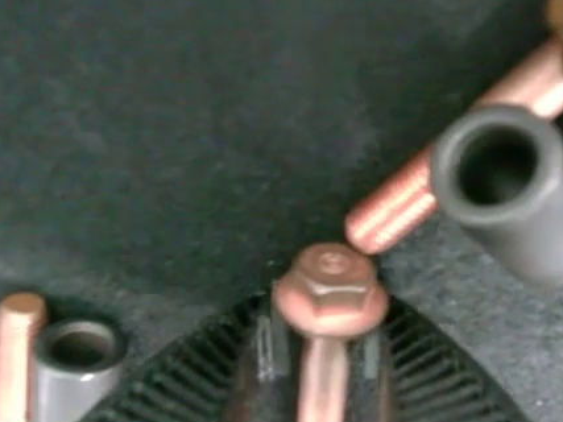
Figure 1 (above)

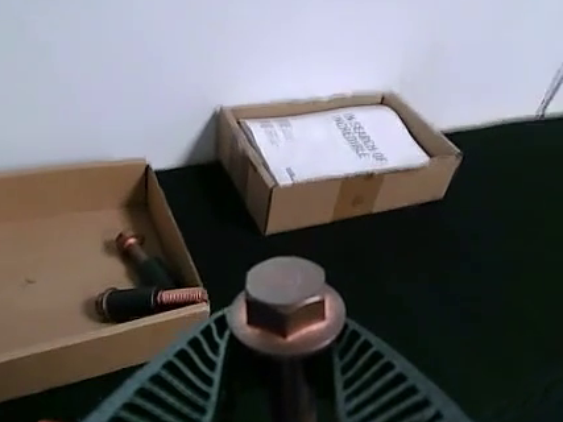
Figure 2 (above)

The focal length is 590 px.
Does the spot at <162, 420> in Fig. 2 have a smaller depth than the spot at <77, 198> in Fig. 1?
yes
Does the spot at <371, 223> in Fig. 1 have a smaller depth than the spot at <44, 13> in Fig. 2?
yes
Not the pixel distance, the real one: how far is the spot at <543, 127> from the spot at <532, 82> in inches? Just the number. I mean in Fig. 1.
0.6
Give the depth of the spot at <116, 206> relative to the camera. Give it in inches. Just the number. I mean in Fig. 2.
18.1
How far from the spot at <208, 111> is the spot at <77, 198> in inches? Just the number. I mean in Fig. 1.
1.3
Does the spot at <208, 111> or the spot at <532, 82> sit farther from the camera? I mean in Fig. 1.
spot at <208, 111>
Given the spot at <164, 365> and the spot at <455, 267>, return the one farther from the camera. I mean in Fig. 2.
spot at <455, 267>
